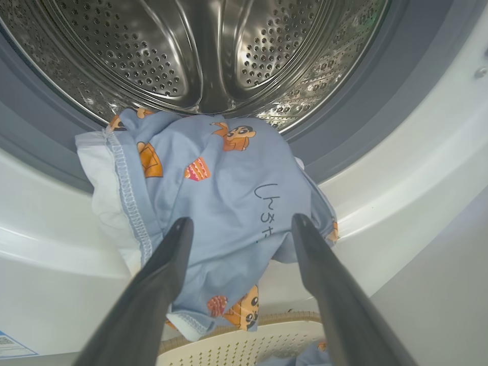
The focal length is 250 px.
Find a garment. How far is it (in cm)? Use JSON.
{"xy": [229, 203], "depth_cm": 16.5}
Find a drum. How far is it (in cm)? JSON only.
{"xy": [198, 51], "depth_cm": 43.3}
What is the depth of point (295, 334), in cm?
33.3
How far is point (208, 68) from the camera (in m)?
0.454
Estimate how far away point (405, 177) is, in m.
0.232
